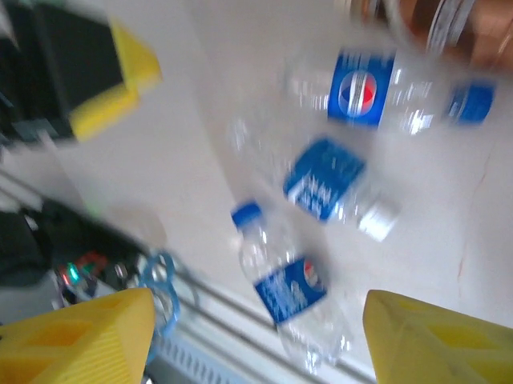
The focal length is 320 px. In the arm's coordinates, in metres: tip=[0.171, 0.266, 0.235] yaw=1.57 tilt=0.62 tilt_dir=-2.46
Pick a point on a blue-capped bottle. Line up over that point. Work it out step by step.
Blue-capped bottle: at (310, 322)
Where the gripper would land: (355, 227)
Offset right in the picture ~ -0.037 m
Offset up in the picture ~ -0.088 m
Picture right, in the arm's axes = (cos(yaw), sin(yaw)) = (cos(1.57), sin(1.57)) = (0.001, 1.000)
Picture up, in the arm's axes = (-sin(yaw), cos(yaw)) = (-1.000, 0.001)
Move = offset right * picture right + offset up * picture up = -0.037 * (0.001, 1.000) + (-0.088) * (-1.000, 0.001) = (0.088, -0.037) m
Target = tip + move = (0.171, 0.266) + (0.088, -0.037) = (0.259, 0.229) m
Distance to move = sqrt(0.088**2 + (-0.037)**2) = 0.095 m
Lined up already (within 0.02 m)? 0.095 >= 0.02, so no
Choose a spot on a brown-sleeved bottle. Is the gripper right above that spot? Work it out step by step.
Brown-sleeved bottle: at (470, 31)
Where the gripper would land: (355, 227)
Offset right in the picture ~ 0.081 m
Offset up in the picture ~ 0.141 m
Picture right, in the arm's axes = (cos(yaw), sin(yaw)) = (cos(1.57), sin(1.57)) = (0.001, 1.000)
Picture up, in the arm's axes = (-sin(yaw), cos(yaw)) = (-1.000, 0.001)
Move = offset right * picture right + offset up * picture up = 0.081 * (0.001, 1.000) + 0.141 * (-1.000, 0.001) = (-0.141, 0.081) m
Target = tip + move = (0.171, 0.266) + (-0.141, 0.081) = (0.030, 0.347) m
Distance to move = sqrt((-0.141)**2 + 0.081**2) = 0.163 m
Lined up (within 0.02 m)? 0.163 >= 0.02, so no
